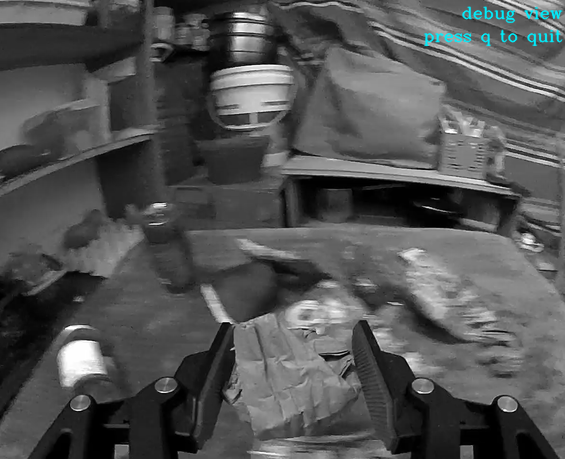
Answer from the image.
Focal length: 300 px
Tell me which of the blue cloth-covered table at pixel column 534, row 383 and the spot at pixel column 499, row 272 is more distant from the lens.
The spot at pixel column 499, row 272.
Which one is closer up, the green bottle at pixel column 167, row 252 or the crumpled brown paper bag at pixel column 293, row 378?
The crumpled brown paper bag.
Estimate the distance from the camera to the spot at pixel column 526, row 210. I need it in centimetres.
105.6cm.
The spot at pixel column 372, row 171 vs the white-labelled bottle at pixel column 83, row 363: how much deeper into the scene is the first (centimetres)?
58.8cm.
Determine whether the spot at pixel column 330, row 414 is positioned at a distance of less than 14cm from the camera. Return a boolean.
True
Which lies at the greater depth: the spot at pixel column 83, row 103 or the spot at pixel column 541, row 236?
The spot at pixel column 541, row 236.
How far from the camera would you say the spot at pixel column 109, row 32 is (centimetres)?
50.1cm.
